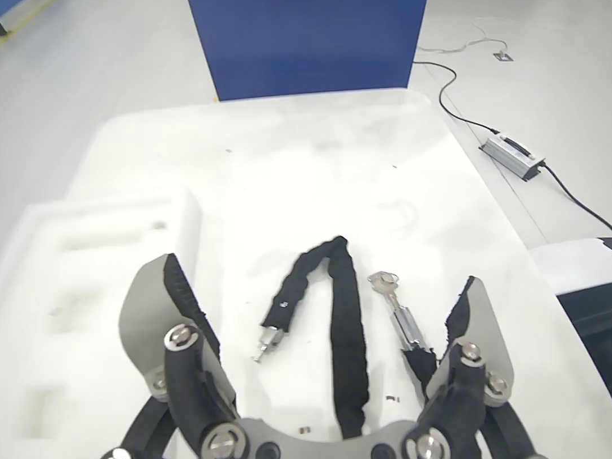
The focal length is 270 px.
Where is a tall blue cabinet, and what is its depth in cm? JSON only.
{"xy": [309, 22], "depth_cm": 45.1}
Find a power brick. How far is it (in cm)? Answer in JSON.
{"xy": [512, 157], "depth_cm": 124.9}
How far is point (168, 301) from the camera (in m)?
0.089
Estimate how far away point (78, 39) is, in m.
2.127
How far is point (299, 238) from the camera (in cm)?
33.0
